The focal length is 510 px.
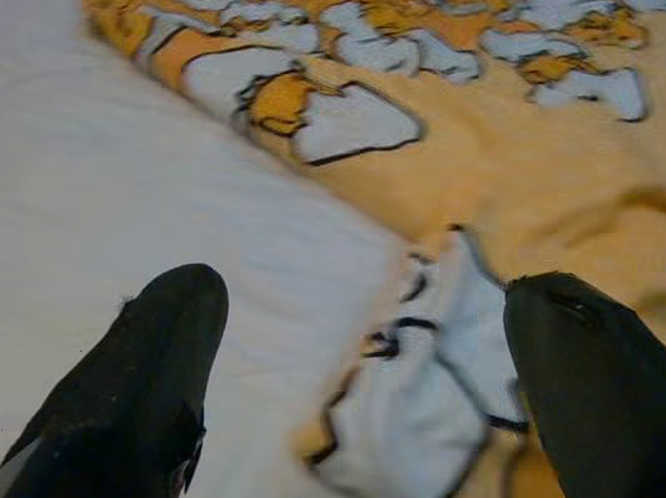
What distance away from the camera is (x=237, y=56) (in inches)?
20.19

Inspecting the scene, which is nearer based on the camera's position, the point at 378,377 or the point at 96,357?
the point at 96,357

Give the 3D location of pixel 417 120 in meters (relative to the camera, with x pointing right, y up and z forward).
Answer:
(0.073, 0.111, 0.444)

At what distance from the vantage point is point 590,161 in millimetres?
351

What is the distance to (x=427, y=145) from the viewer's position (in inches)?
16.39

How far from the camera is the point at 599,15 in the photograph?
72.3 centimetres

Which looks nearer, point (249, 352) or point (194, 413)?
point (194, 413)

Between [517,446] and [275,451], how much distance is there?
129mm

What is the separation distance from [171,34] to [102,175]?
201 millimetres

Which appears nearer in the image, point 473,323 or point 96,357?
point 96,357

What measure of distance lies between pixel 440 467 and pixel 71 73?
1.812 ft

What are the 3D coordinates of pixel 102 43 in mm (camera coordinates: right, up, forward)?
(-279, 249, 612)

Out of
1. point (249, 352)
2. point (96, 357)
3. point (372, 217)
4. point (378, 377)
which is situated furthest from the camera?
point (372, 217)

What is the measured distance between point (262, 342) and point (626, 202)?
10.01 inches

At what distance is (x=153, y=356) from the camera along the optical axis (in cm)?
6.8

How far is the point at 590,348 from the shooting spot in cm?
7.4

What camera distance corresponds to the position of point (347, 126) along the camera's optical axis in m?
0.441

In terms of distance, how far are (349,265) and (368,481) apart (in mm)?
157

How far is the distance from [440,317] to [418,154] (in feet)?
0.523

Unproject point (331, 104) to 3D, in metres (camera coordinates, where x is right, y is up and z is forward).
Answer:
(-0.001, 0.131, 0.464)

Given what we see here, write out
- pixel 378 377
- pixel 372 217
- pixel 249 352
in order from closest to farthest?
pixel 378 377, pixel 249 352, pixel 372 217

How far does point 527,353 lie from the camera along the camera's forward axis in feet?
0.309

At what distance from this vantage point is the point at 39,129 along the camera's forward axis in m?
0.479
